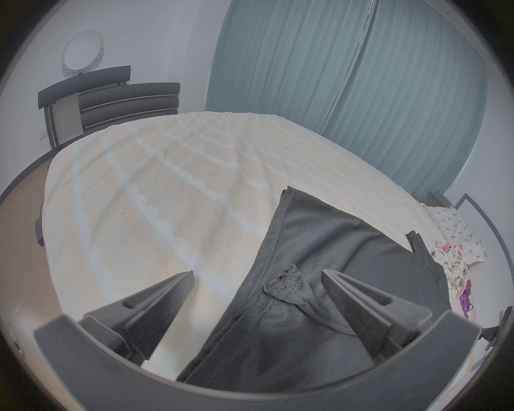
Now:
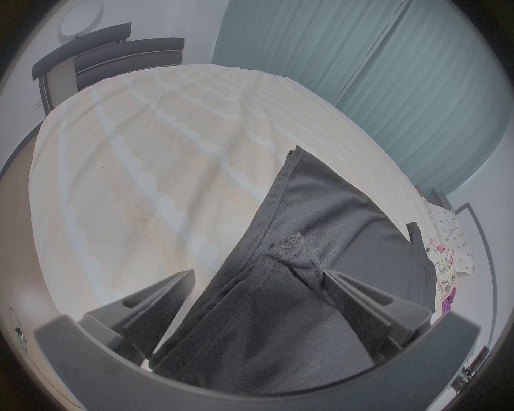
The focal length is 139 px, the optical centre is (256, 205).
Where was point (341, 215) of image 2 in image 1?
[335, 240]
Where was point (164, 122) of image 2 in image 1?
[172, 172]
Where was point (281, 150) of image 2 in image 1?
[275, 190]
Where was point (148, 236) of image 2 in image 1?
[170, 274]
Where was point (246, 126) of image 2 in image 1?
[243, 171]
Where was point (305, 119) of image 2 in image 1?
[295, 155]
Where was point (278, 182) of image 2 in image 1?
[275, 220]
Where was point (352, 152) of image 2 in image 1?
[341, 178]
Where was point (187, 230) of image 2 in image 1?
[203, 268]
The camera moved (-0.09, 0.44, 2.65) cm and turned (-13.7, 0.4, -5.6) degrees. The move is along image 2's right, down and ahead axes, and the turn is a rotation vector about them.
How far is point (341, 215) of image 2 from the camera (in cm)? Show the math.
In image 1: (335, 240)
Lens distortion: too large to triangulate
Depth by eye ≈ 16.0 cm
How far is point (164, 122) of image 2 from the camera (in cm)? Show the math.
In image 1: (172, 172)
Lens distortion: too large to triangulate
Depth by eye ≈ 15.0 cm
